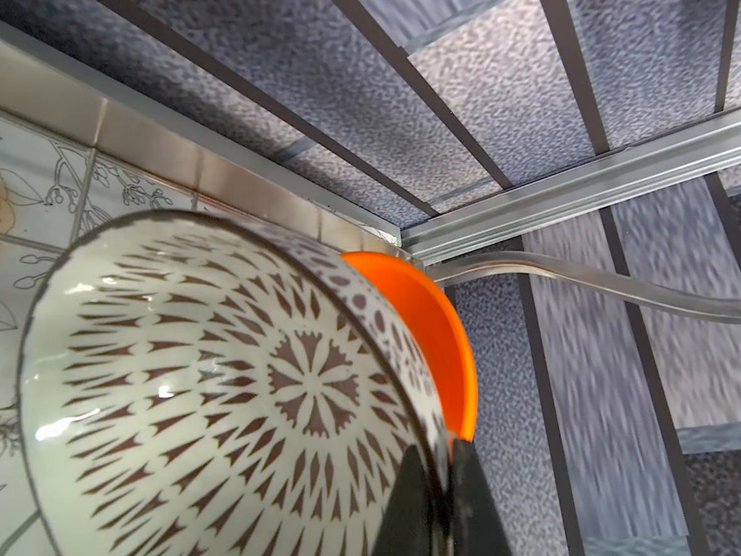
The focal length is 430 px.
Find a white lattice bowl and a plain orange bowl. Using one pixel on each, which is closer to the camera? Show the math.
White lattice bowl: at (195, 460), depth ≈ 12.7 cm
Plain orange bowl: at (418, 298), depth ≈ 17.8 cm
Compare the depths: 12.7 < 17.8
Closer: white lattice bowl
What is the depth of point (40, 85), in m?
0.123
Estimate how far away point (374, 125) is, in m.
0.311
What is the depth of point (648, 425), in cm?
35.0
